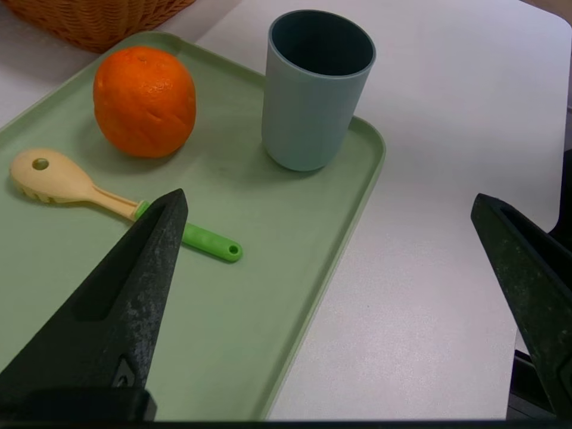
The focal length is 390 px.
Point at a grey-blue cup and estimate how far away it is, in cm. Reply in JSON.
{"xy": [321, 51], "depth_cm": 29.0}
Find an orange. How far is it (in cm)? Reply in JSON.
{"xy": [144, 91], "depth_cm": 25.2}
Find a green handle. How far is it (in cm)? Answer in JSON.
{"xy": [199, 239], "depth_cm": 26.8}
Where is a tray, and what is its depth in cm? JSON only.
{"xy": [11, 249], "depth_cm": 25.2}
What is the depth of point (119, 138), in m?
0.270
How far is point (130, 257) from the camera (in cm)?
9.2
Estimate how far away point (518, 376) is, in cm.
27.9
